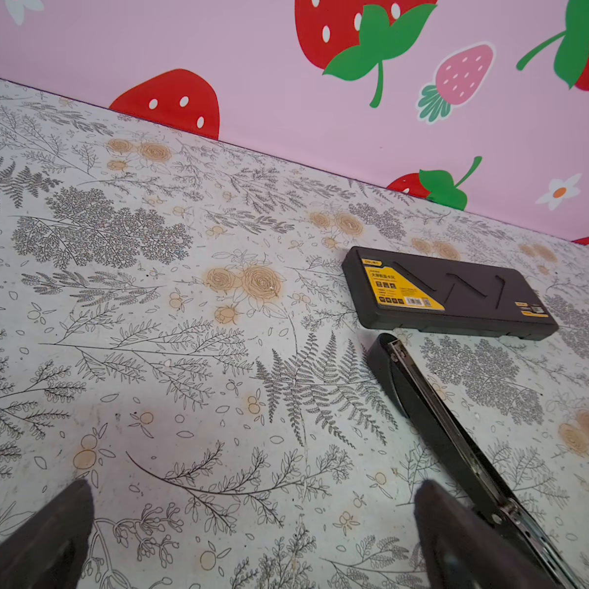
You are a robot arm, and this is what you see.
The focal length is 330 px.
<question>Does the yellow label near (395, 291) appear on the left or right relative to the tool tip?
A: left
B: right</question>
<answer>B: right</answer>
<question>Distance the end effector must still advance to draw level with the yellow label near (395, 291)?
A: 25cm
B: 37cm</question>
<answer>A: 25cm</answer>
